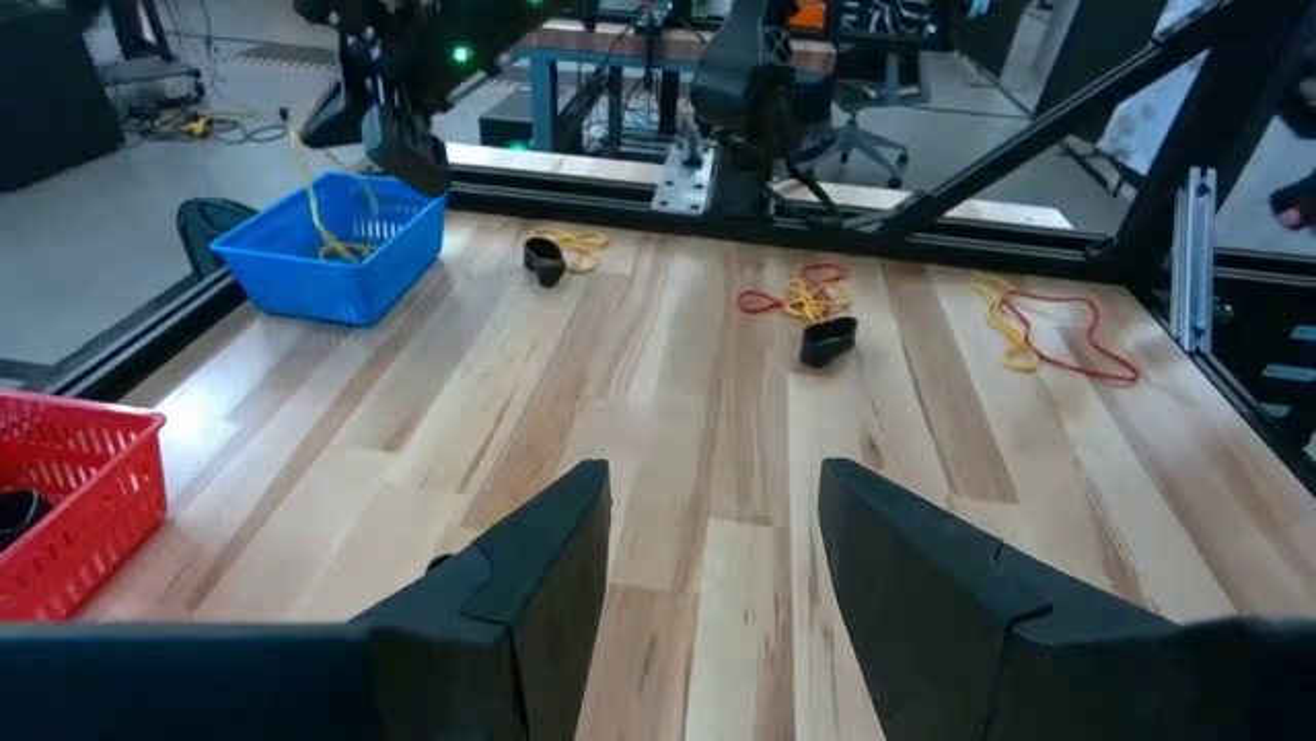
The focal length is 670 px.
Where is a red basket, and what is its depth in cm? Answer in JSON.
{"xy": [79, 445], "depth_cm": 32.2}
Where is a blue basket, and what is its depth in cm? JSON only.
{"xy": [303, 287], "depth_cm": 45.5}
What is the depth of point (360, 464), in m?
0.372
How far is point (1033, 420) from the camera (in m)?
0.439
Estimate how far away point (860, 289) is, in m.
0.569
